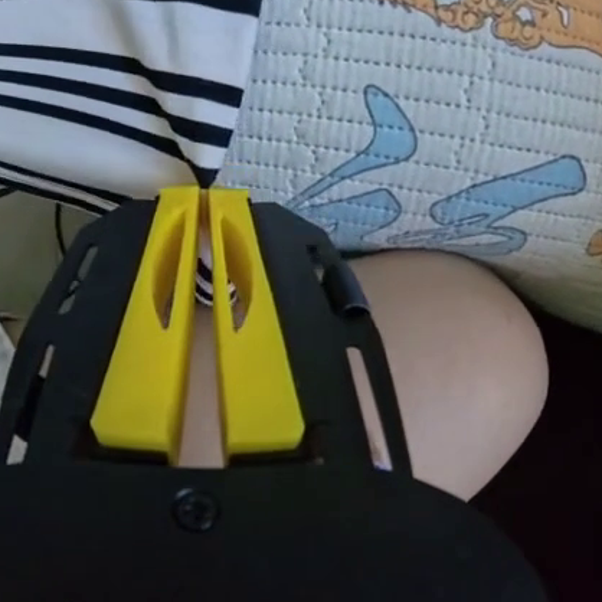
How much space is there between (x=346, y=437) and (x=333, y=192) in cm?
14.2

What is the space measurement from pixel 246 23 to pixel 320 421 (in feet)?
0.544

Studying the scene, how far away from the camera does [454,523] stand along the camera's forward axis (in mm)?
57

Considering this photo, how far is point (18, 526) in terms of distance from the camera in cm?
4.3

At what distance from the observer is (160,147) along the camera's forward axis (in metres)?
0.186

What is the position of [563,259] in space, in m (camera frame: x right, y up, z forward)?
(0.140, 0.014, 0.196)

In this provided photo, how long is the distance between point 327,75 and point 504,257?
0.131 meters

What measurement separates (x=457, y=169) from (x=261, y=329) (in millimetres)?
139

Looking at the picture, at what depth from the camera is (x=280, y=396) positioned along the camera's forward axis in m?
0.071

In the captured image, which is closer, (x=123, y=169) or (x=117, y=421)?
(x=117, y=421)

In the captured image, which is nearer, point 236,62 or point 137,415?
point 137,415

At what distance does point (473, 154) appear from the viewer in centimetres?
16.9

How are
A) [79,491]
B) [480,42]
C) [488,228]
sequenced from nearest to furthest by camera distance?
1. [79,491]
2. [480,42]
3. [488,228]

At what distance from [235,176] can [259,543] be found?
0.172 meters

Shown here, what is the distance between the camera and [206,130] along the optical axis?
17.4cm

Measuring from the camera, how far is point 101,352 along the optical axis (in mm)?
70

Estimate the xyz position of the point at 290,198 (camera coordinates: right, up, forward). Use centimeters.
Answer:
(-0.5, 5.0, 19.4)

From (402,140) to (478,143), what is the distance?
36mm

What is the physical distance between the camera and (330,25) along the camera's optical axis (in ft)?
0.488

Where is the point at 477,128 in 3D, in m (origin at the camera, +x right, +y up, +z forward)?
(0.082, 0.071, 0.164)

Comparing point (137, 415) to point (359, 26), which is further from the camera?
point (359, 26)

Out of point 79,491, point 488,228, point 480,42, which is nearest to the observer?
point 79,491

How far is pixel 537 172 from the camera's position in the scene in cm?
16.9
